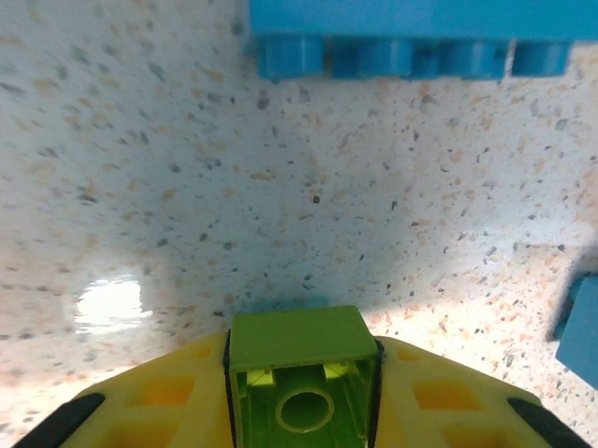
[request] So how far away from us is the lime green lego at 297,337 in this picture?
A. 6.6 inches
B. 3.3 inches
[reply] B. 3.3 inches
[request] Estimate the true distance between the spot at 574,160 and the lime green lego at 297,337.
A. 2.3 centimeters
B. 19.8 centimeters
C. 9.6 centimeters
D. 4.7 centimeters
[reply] C. 9.6 centimeters
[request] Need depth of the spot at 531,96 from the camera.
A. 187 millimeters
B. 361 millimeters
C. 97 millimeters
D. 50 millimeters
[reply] C. 97 millimeters
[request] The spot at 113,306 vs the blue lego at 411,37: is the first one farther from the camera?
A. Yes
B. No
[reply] A. Yes
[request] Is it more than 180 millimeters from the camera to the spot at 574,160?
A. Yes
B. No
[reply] B. No
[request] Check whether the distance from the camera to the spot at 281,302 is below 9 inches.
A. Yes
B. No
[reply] A. Yes
